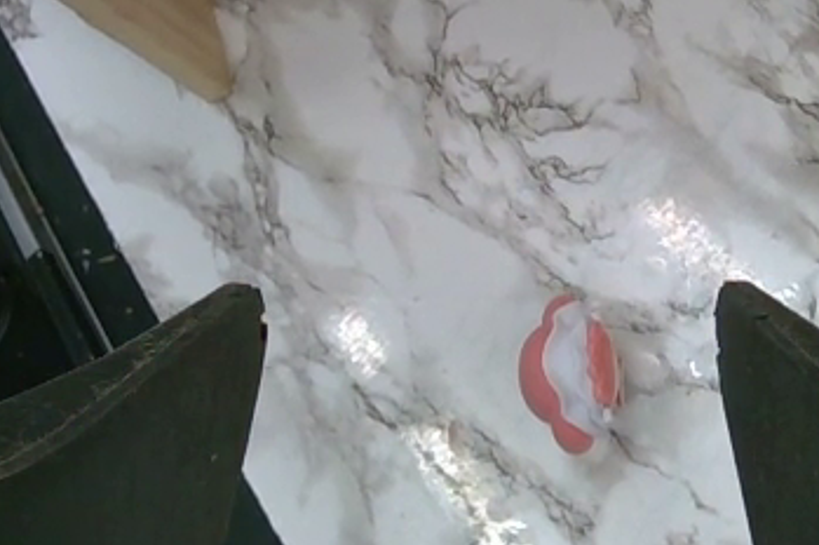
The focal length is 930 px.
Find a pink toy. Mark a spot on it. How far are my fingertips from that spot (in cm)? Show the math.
Where the fingertips would meet: pixel (484, 306), depth ≈ 14.9 cm
Pink toy: pixel (571, 372), depth ≈ 33.7 cm
Forward = object depth − fingertip depth = 33.7 − 14.9 = 18.8 cm
Right of the fingertips ≈ 2.4 cm
Down from the fingertips ≈ 4.9 cm
Straight-line distance = √(forward² + right² + down²) = √(18.8² + 2.4² + 4.9²) = 19.6 cm
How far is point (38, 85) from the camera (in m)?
0.538
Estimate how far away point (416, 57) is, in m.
0.469
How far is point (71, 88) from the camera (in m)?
0.530
